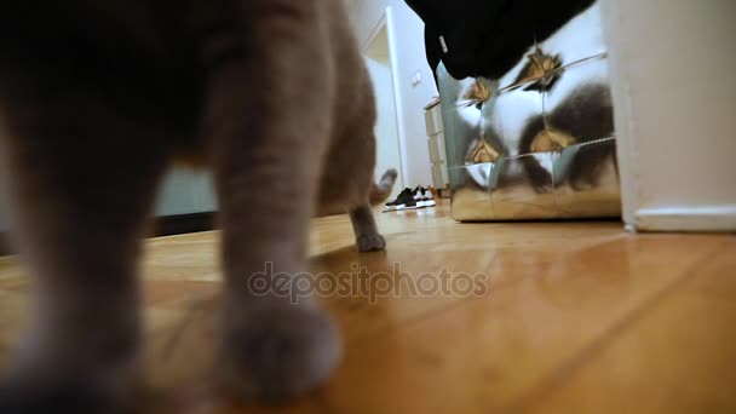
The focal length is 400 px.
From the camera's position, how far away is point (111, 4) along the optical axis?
376 mm

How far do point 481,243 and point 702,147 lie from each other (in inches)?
22.0

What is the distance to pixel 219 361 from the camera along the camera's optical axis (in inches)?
13.9

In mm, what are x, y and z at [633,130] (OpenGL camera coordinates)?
(664, 192, -1001)

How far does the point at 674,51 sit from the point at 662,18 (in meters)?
0.08

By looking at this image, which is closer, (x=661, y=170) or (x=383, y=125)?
(x=661, y=170)

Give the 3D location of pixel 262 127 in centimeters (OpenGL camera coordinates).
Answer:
(-10, 7, -37)

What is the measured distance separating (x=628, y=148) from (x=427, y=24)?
1.01m

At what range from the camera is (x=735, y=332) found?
42 centimetres

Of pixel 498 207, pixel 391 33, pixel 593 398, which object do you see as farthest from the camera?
pixel 391 33

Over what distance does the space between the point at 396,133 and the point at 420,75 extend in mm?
1222

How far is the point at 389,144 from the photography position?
18.2ft

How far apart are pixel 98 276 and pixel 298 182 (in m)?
0.20

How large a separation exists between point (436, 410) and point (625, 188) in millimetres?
973

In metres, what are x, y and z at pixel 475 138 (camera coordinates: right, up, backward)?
(0.46, 0.29, -1.71)

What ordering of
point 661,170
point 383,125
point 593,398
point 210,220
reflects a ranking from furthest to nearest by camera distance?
point 383,125 → point 210,220 → point 661,170 → point 593,398

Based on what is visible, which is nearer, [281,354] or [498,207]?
[281,354]

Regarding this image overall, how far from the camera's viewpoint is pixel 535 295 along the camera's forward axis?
61 cm

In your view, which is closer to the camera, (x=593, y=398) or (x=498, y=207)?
(x=593, y=398)

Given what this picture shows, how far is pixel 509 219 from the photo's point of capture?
1666mm

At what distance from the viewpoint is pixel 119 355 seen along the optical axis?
0.35 m

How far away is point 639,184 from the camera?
1013mm

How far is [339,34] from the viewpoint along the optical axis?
694 mm
